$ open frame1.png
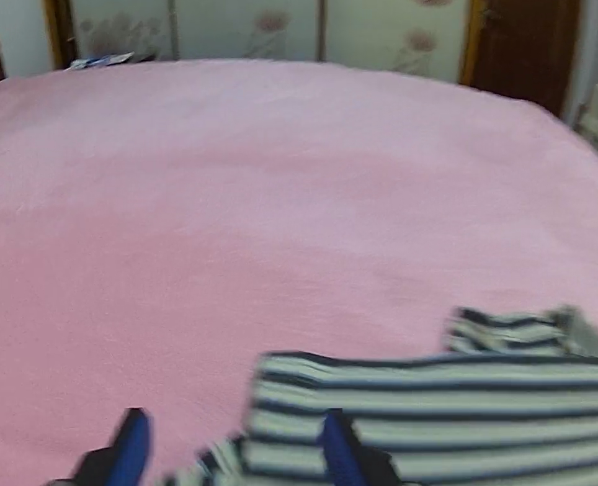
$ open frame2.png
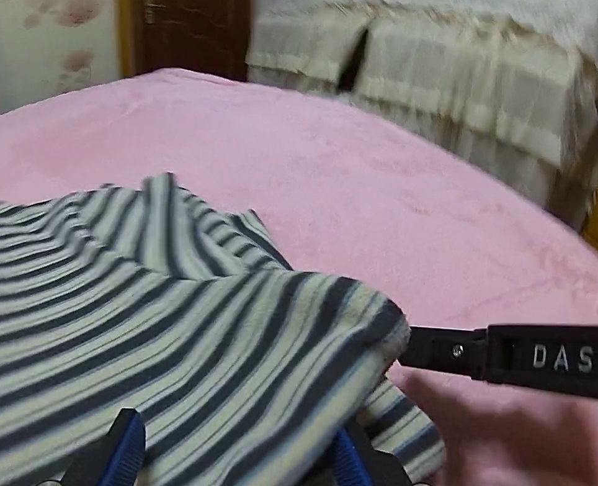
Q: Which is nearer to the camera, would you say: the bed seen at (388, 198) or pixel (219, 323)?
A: pixel (219, 323)
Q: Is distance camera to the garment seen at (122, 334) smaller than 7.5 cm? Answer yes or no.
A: no
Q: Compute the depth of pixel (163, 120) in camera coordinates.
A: about 48.5 cm
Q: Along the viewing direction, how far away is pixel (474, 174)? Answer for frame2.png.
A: about 41.7 cm
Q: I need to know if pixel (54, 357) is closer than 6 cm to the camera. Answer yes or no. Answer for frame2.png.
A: no
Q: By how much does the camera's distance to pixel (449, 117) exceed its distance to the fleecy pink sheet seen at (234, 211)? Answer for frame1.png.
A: about 30.1 cm
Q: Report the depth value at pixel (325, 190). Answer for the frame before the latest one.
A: about 31.4 cm
